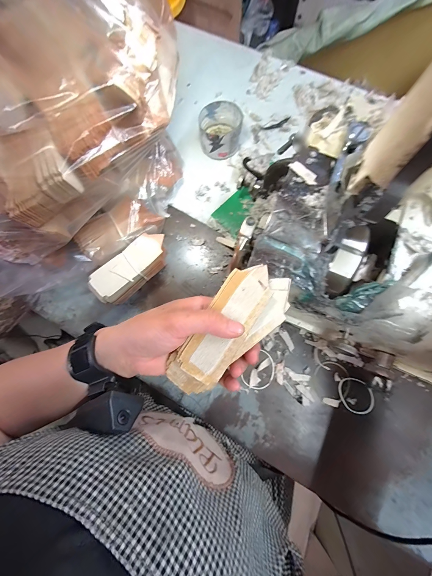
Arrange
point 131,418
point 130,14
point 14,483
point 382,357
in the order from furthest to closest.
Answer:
point 382,357
point 130,14
point 131,418
point 14,483

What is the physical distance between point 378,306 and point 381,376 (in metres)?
0.115

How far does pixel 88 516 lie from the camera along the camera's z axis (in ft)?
0.512

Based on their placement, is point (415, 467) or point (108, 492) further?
point (415, 467)

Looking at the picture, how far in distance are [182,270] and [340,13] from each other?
32.83 inches

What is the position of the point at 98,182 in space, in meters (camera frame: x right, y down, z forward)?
(-0.137, -0.123, 0.291)

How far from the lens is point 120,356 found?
218mm

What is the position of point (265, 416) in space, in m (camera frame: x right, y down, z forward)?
(0.070, 0.180, 0.349)

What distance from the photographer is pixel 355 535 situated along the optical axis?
0.744 metres

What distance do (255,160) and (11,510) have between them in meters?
0.475

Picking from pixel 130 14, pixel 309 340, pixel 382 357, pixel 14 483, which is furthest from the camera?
pixel 309 340

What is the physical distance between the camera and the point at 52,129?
0.257 metres

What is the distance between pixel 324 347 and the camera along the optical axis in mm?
364

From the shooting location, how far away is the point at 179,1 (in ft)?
1.580

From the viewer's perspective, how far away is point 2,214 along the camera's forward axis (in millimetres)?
264

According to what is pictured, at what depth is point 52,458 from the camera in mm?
182

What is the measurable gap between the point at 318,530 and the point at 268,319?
1.099 meters

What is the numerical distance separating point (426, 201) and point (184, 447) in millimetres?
348

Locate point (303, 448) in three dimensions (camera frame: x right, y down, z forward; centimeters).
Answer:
(12.0, 22.0, 34.1)

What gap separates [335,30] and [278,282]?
0.853 meters

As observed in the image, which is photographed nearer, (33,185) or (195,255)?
(33,185)

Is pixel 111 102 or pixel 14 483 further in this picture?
pixel 111 102

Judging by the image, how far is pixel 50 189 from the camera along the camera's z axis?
26.7 cm
